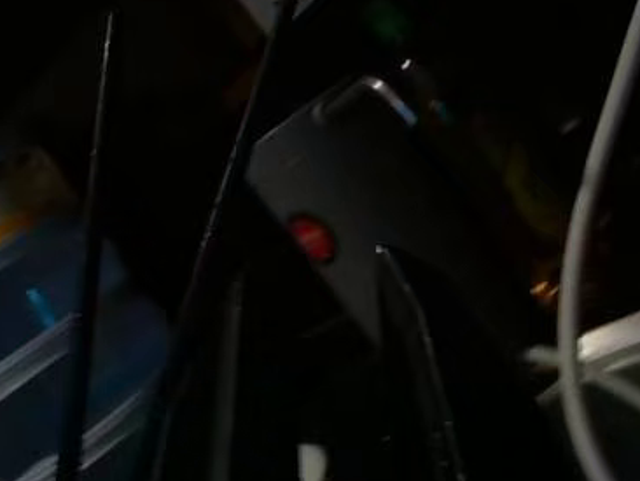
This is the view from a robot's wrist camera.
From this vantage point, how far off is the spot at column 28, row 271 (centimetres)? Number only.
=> 67.4
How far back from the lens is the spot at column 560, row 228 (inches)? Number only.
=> 20.5
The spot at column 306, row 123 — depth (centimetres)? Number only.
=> 48.2
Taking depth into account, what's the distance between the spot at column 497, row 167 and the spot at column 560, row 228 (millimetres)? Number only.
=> 64
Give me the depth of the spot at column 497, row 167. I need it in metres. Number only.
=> 0.515
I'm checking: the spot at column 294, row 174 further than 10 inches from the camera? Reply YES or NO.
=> YES
